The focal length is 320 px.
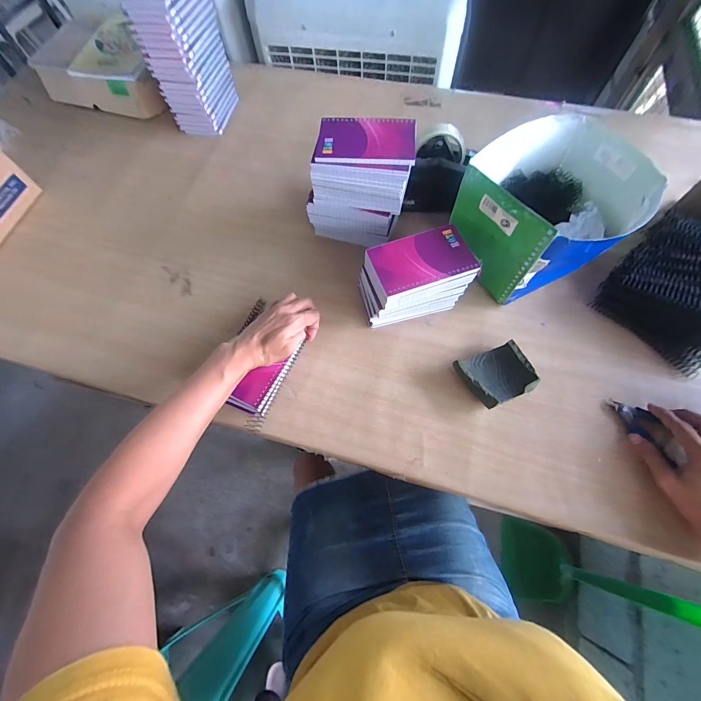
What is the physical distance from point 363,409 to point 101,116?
3.091ft

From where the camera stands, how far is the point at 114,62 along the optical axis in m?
0.716

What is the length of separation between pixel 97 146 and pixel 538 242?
93.1 centimetres

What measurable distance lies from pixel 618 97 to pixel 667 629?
2.271m

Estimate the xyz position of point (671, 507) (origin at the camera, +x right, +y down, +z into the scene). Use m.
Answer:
(0.379, 0.185, 0.377)

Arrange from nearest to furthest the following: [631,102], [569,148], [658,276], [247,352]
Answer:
[247,352] → [658,276] → [569,148] → [631,102]

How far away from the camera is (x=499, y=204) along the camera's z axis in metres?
0.416

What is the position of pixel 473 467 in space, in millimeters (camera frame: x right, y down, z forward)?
(157, 149, 409)

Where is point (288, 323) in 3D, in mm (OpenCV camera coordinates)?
(-82, -35, 423)

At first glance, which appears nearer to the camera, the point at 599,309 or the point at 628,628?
the point at 599,309

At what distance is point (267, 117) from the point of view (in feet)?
2.401

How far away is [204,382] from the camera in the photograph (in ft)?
1.228

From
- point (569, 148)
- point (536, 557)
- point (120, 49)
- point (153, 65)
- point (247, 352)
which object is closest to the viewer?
point (247, 352)

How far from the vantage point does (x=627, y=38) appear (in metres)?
1.719

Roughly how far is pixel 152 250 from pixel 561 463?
0.730 meters

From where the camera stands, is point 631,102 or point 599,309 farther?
point 631,102

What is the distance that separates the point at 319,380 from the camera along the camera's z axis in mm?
463

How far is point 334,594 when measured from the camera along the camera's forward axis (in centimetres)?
48.9

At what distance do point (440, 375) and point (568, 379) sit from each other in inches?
7.19

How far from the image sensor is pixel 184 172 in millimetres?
675

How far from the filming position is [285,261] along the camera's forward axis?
0.585m

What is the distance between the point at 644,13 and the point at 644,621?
261.9cm
